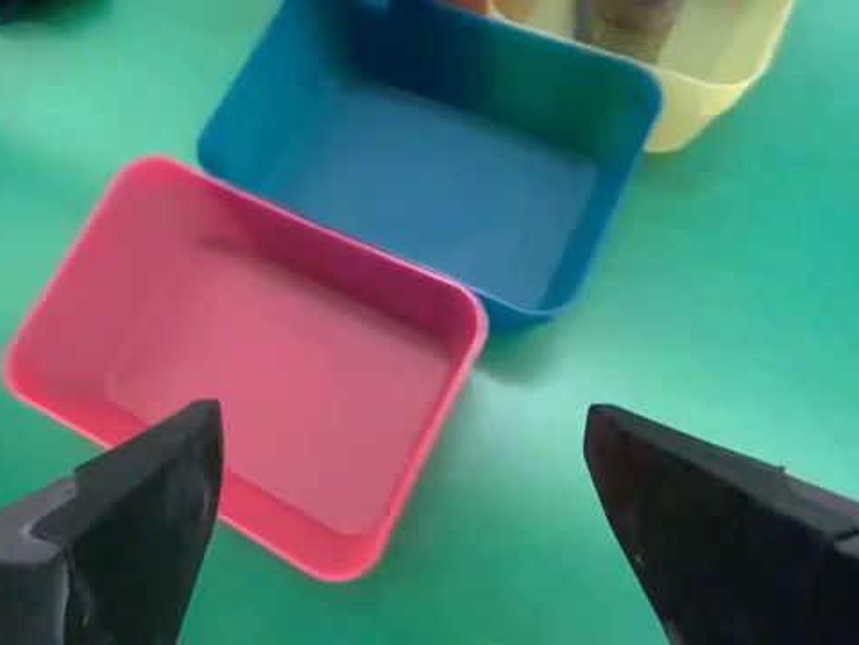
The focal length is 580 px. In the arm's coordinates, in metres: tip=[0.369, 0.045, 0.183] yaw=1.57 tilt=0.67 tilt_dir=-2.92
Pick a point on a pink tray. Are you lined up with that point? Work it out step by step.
Pink tray: at (242, 361)
Spot straight below the gripper: (434, 470)
Gap right in the image ≈ -0.097 m
Gap up in the image ≈ 0.056 m
Image right, in the arm's axes = (cos(yaw), sin(yaw)) = (cos(1.57), sin(1.57)) = (0.001, 1.000)
Image up, in the arm's axes = (-sin(yaw), cos(yaw)) = (-1.000, 0.001)
Move = gap right × image right + gap up × image up = -0.097 × (0.001, 1.000) + 0.056 × (-1.000, 0.001) = (-0.056, -0.097) m
New position = tip + move = (0.369, 0.045) + (-0.056, -0.097) = (0.313, -0.052) m
Distance to move = √((-0.056)² + (-0.097)²) = 0.112 m
Lined up (within 0.02 m)? 0.112 ≥ 0.02, so no
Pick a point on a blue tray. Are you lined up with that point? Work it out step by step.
Blue tray: at (437, 151)
Spot straight below the gripper: (434, 470)
Gap right in the image ≈ 0.009 m
Gap up in the image ≈ 0.173 m
Image right, in the arm's axes = (cos(yaw), sin(yaw)) = (cos(1.57), sin(1.57)) = (0.001, 1.000)
Image up, in the arm's axes = (-sin(yaw), cos(yaw)) = (-1.000, 0.001)
Move = gap right × image right + gap up × image up = 0.009 × (0.001, 1.000) + 0.173 × (-1.000, 0.001) = (-0.173, 0.009) m
New position = tip + move = (0.369, 0.045) + (-0.173, 0.009) = (0.196, 0.054) m
Distance to move = √((-0.173)² + 0.009²) = 0.173 m
Lined up (within 0.02 m)? 0.173 ≥ 0.02, so no
